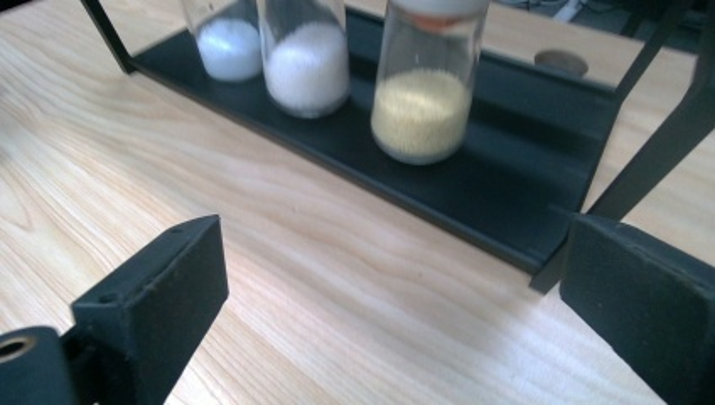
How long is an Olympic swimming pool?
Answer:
An Olympic swimming pool is 50 metres long.
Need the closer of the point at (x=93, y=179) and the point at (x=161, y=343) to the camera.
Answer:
the point at (x=161, y=343)
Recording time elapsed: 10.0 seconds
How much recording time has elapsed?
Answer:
The elapsed recording time is 10.0 seconds.
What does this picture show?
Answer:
It shows a robot gripper's view of a wood-grain tabletop with a black rack holding three clear containers of white and yellow contents.
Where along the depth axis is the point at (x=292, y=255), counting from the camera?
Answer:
21.9 centimetres
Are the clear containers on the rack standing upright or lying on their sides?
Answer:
They are standing upright.
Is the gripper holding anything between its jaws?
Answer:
No, nothing.
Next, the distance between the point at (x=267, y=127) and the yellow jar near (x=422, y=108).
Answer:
11.9 centimetres
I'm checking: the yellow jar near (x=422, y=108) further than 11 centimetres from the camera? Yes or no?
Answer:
yes
